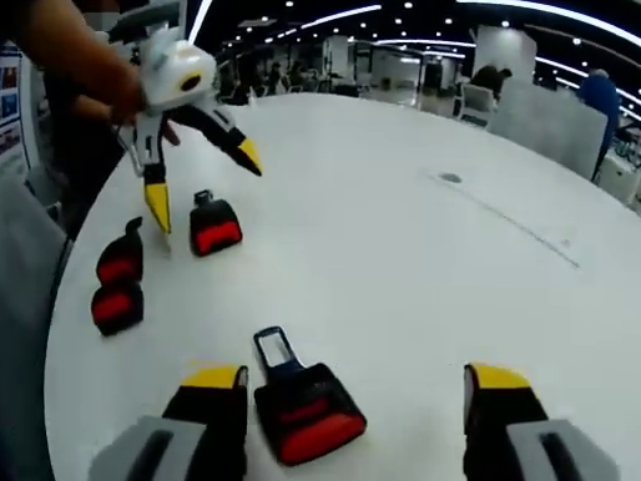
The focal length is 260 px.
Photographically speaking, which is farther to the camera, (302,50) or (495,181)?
(302,50)

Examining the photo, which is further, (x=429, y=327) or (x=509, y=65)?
(x=509, y=65)

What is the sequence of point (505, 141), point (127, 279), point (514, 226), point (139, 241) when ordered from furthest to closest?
point (505, 141) > point (514, 226) > point (139, 241) > point (127, 279)

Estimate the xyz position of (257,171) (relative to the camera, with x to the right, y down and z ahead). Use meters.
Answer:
(-0.074, -0.081, 0.295)

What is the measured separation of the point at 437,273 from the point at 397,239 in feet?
0.188

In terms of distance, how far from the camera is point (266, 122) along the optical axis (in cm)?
77.1

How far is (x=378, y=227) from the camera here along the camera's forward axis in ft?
0.904

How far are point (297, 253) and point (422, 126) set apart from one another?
68.7 cm

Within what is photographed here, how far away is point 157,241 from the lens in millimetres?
275

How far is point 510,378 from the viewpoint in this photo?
2.90 inches

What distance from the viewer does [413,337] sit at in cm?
16.7

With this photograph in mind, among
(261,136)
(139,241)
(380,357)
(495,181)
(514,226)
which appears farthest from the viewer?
(261,136)

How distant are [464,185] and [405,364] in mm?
326

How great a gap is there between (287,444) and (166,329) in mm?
138

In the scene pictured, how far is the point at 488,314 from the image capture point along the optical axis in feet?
0.571

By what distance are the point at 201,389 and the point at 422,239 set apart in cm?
23.8

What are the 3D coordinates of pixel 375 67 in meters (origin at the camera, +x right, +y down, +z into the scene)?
(1.167, -4.000, 5.019)

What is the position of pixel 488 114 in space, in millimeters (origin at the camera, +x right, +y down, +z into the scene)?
(1708, -1362, 2109)

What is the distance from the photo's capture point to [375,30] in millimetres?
4636

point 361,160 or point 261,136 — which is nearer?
point 361,160

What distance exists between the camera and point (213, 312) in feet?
0.632

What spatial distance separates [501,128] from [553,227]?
2.360 feet

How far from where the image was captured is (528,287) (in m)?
0.192
